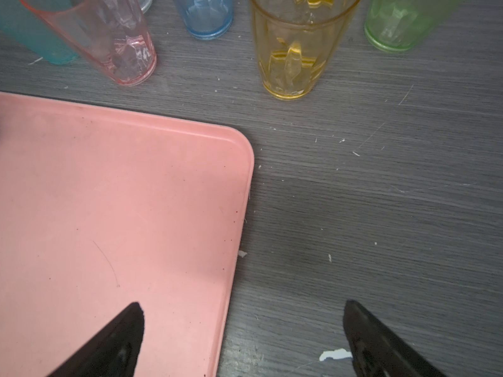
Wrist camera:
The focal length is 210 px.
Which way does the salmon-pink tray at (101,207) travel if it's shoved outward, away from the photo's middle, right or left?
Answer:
Left
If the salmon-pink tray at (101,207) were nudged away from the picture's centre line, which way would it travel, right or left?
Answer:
Left
